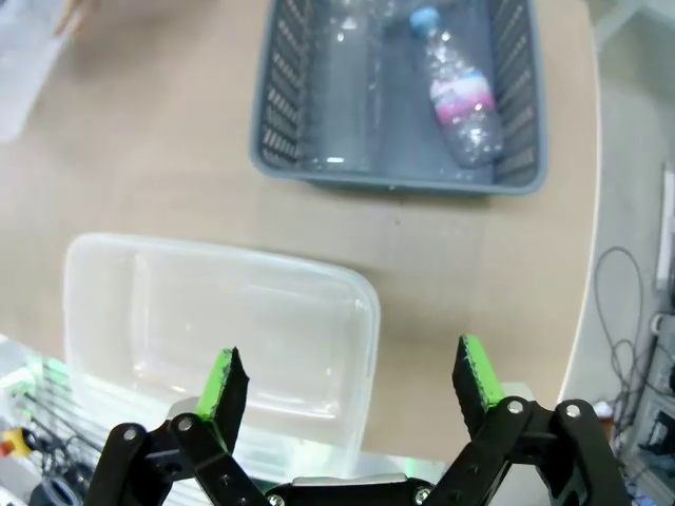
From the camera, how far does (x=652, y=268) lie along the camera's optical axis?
0.942 m

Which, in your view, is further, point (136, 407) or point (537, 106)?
point (136, 407)

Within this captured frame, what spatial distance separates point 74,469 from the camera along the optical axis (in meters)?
0.632

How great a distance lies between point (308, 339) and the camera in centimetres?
40.5

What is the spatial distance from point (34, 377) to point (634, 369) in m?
1.693

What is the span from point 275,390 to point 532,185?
0.334 metres

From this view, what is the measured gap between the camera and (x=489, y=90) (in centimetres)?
35.5

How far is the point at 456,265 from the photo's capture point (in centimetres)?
38.1

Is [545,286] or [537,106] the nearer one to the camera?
[537,106]

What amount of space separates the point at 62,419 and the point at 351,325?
719mm

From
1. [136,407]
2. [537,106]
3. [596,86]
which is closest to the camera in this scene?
[537,106]

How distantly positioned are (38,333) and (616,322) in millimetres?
1438

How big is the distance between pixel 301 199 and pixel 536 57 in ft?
0.881

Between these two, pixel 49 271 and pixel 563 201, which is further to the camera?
pixel 49 271

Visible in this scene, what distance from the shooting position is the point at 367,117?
383 millimetres

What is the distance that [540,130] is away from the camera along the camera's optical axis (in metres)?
0.259

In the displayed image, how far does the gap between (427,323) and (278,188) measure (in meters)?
0.212

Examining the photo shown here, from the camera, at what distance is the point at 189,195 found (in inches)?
16.34

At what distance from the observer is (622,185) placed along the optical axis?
949 millimetres

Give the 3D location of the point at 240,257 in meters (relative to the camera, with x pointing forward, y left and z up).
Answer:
(0.410, 0.106, 0.004)

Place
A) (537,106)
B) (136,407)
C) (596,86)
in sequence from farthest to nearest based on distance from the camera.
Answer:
1. (136,407)
2. (596,86)
3. (537,106)

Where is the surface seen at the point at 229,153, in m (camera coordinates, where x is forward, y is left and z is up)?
(0.406, 0.122, 0.121)

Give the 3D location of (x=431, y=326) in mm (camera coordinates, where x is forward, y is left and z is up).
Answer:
(387, -97, -68)
